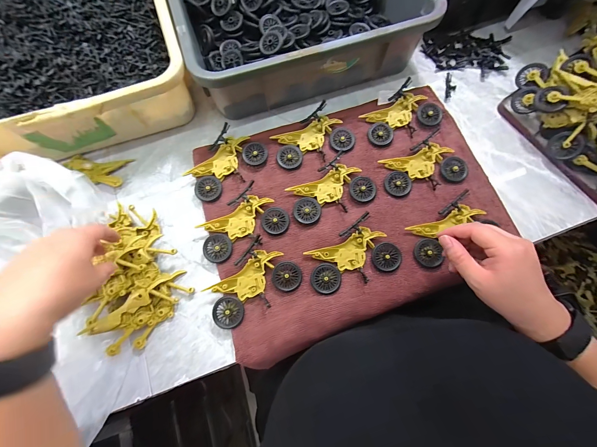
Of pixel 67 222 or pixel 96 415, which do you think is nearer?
pixel 96 415

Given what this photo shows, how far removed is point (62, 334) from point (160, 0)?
0.447 meters

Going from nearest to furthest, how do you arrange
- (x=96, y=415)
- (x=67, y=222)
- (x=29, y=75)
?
(x=96, y=415)
(x=67, y=222)
(x=29, y=75)

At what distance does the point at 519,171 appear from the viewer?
1.287 ft

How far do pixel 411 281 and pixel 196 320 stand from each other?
0.911ft

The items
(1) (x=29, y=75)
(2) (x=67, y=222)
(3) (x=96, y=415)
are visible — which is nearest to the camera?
(3) (x=96, y=415)

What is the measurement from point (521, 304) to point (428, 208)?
0.155 m

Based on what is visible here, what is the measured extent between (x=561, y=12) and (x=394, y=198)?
19.64 inches

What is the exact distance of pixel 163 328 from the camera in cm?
33.2

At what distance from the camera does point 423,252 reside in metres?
0.350

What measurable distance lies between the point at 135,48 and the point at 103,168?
7.62 inches

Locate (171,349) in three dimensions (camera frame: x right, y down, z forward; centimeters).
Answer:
(-15.7, 15.5, 32.6)

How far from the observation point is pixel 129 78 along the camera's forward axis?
396 millimetres

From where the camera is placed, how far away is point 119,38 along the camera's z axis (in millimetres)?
410

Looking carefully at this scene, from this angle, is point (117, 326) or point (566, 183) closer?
point (117, 326)

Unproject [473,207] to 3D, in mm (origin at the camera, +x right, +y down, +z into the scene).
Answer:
(248, -23, 374)

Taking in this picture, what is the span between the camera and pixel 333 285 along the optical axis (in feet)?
1.103

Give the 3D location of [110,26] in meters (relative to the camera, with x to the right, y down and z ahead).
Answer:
(-0.290, -0.303, 0.409)

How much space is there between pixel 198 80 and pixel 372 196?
0.275m

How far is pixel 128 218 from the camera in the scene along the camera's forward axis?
14.44 inches

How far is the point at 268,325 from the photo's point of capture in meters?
0.324

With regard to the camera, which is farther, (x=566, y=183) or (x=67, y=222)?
(x=566, y=183)

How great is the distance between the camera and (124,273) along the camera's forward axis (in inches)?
12.88
